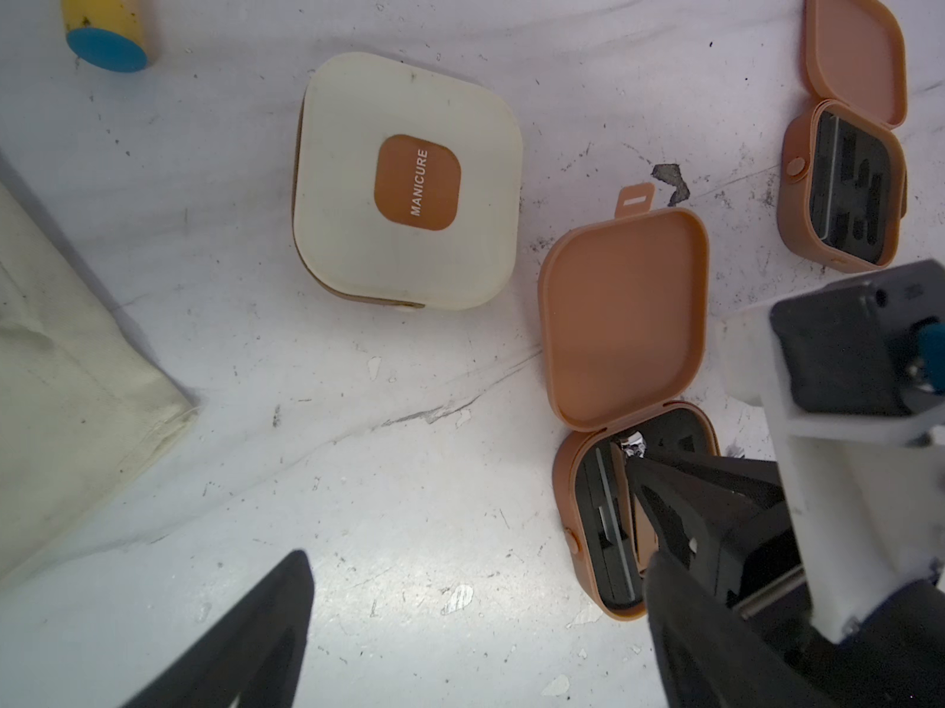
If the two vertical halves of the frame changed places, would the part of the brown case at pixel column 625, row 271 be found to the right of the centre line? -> no
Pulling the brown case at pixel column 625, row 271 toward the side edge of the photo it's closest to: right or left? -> right
